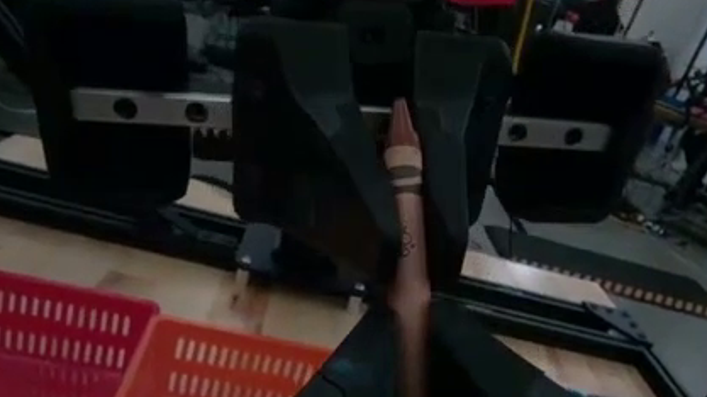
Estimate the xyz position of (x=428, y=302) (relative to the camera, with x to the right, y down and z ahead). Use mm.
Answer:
(14, 20, 103)

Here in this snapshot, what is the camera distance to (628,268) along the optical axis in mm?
3237

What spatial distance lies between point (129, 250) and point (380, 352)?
0.465m

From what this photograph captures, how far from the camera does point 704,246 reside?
4.026 metres

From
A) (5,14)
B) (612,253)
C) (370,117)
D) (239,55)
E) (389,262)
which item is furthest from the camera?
(612,253)

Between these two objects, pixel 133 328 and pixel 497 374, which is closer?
pixel 497 374

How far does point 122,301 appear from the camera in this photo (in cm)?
34.8

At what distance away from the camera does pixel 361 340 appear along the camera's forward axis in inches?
3.38

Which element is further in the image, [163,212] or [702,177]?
[702,177]

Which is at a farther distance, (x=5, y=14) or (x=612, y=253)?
(x=612, y=253)

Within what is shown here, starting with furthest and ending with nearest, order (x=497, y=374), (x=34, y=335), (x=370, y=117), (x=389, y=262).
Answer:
1. (x=34, y=335)
2. (x=370, y=117)
3. (x=389, y=262)
4. (x=497, y=374)

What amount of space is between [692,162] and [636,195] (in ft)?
1.506

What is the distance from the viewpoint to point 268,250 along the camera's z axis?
521 mm

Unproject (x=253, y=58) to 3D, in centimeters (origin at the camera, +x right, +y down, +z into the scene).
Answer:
(-2.7, -3.7, 14.8)

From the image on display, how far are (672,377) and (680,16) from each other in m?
5.174

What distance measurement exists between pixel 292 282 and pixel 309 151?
1.264ft

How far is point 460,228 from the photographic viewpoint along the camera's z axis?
10.6cm

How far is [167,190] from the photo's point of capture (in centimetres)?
17.6

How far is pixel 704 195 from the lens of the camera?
4158mm

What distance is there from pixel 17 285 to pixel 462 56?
0.317m

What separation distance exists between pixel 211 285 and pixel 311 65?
375 mm

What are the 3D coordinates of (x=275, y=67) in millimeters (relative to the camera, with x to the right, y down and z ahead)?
(-20, -34, 146)

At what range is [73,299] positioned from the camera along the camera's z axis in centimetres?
34.4
